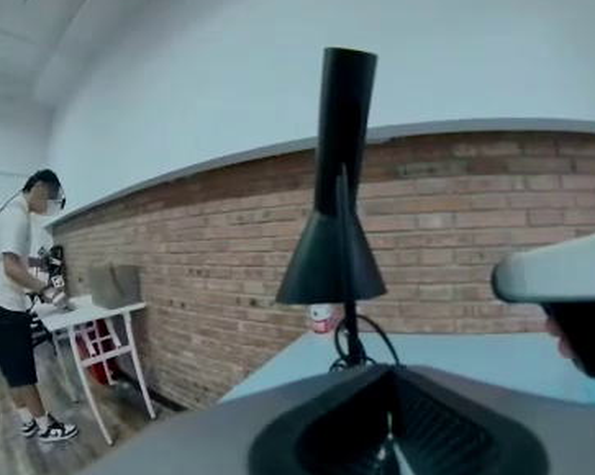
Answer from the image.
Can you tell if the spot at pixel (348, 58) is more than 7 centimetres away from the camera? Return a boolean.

True

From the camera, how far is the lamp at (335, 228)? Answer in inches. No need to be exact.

9

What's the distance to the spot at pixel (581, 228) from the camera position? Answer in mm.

449

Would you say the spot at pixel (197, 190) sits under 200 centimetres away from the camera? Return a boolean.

True

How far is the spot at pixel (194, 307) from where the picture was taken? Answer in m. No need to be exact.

1.30

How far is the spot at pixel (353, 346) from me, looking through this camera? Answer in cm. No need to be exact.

20

